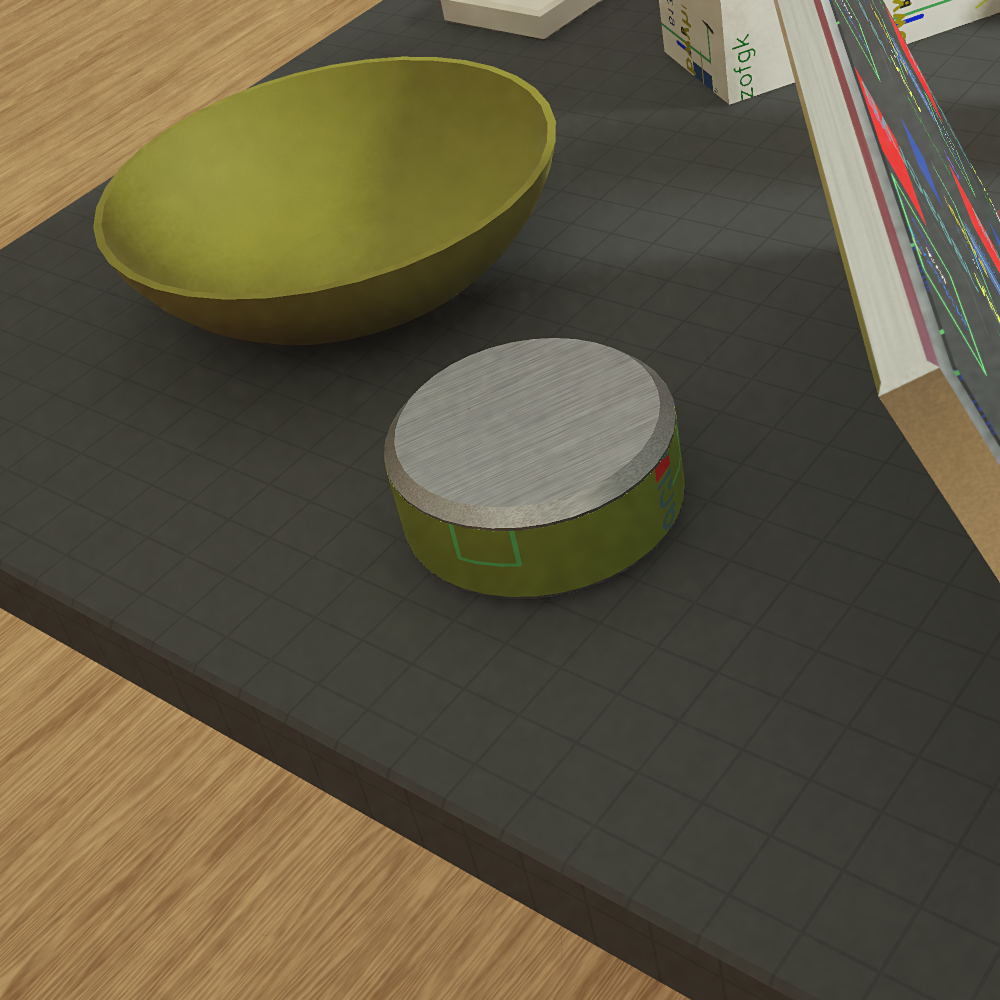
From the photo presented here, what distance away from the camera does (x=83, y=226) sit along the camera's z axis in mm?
642

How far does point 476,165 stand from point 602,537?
0.748 feet

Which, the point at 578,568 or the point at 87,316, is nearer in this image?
the point at 578,568

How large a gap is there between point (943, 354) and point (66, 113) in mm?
2692

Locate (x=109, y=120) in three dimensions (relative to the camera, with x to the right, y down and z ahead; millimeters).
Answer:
(-680, -661, 2608)

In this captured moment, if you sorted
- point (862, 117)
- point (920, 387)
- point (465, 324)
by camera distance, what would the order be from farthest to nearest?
point (465, 324)
point (862, 117)
point (920, 387)

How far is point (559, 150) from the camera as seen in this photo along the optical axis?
0.618 metres

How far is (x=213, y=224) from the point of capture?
1.928ft

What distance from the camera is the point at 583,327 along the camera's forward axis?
1.703ft

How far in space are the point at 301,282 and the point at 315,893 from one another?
85.5 centimetres

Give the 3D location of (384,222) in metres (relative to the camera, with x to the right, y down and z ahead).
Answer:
(-0.046, -0.109, 0.590)

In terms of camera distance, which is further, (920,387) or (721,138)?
(721,138)

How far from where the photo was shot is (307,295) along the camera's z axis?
1.562 feet

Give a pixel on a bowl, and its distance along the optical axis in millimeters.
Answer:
[330, 198], 604 millimeters

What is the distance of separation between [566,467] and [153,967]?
1.009 meters

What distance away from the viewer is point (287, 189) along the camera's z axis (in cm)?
60.4

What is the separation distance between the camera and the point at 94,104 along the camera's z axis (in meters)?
2.672

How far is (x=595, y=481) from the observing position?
40.2 cm
